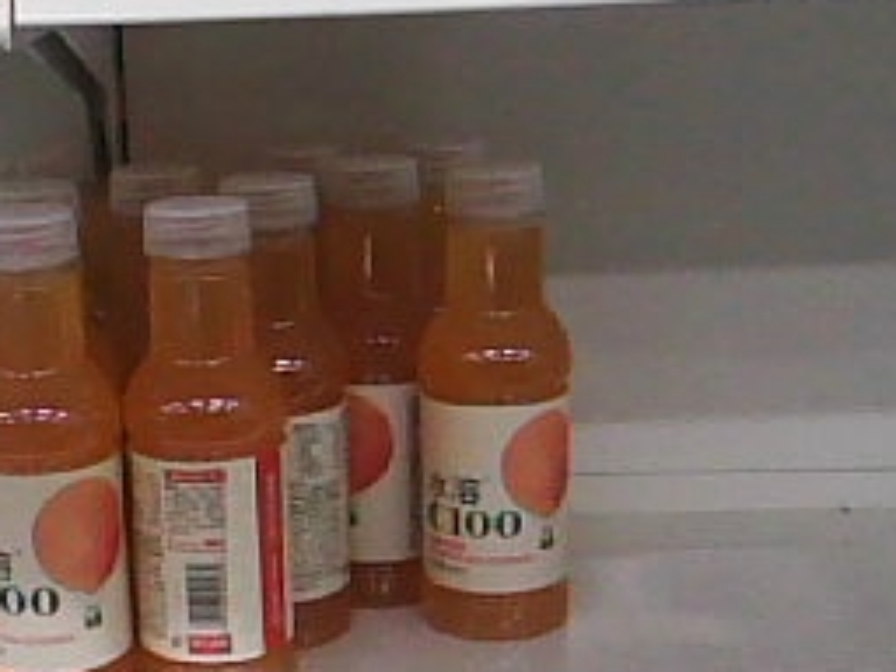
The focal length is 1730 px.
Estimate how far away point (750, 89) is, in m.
0.818
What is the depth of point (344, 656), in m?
0.726
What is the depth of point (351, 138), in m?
0.842
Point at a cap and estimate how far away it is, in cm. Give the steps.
Position in the image: (187, 225)
Endpoints: (145, 227), (246, 227)
Span in the image = 246 - 145 = 101 px
True span ~ 3.7 cm
Distance from the camera = focal length * true span / span in the image = 1730 * 3.7 / 101 = 63.4 cm
